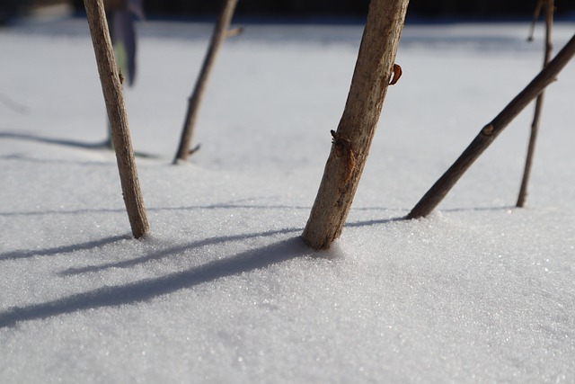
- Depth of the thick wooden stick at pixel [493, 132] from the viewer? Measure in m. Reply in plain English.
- The distance from the camera to the thick wooden stick at pixel [493, 132] is 0.490 m.
